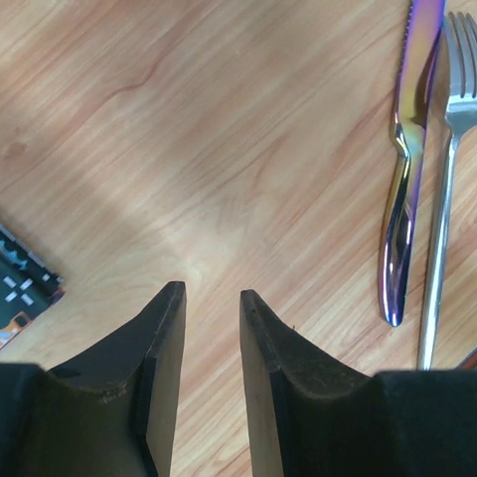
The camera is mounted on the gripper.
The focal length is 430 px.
claw tip to the knife distance:
15.3 cm
the fork left or right of hand:
Right
the fork distance along gripper axis:
10.6 cm
